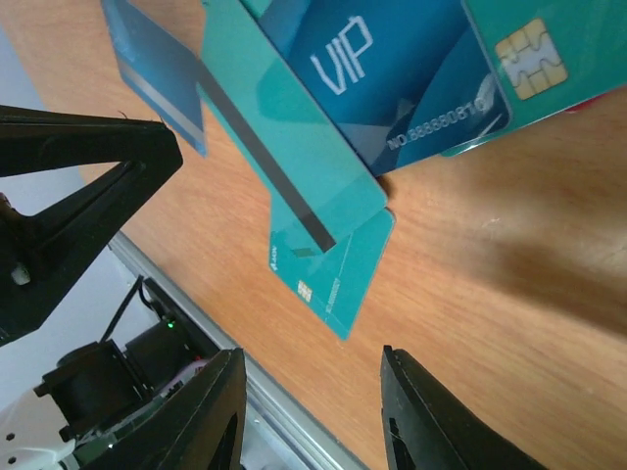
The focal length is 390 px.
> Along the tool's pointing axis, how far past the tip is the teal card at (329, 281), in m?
0.062 metres
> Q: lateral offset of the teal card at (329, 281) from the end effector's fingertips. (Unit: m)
right: 0.007 metres
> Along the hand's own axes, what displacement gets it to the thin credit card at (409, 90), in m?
right: 0.021 metres, up: 0.063 metres, forward: 0.018 metres
